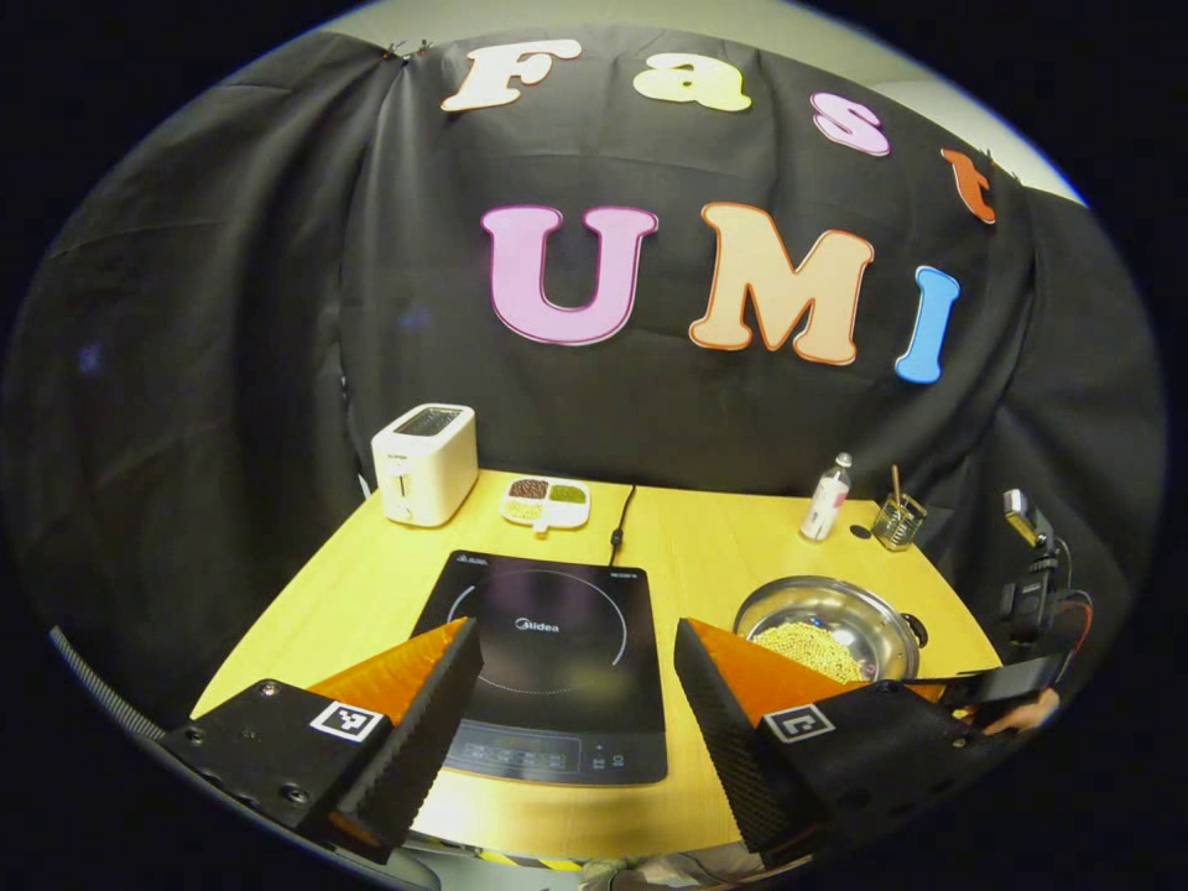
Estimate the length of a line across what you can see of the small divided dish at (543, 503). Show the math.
Real size ≈ 16.6 cm
Edge pixels: (500, 505), (589, 505)
Size in pixels = 589 − 500 = 89 px
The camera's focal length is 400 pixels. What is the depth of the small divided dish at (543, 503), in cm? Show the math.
Depth = focal length × real size / size in pixels = 400 × 16.6 / 89 = 74.6 cm
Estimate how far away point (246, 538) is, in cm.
54.6
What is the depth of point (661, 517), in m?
0.736
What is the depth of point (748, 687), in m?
0.089
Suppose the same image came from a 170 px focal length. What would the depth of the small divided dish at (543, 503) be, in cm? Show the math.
Depth = focal length × real size / size in pixels = 170 × 16.6 / 89 = 31.7 cm
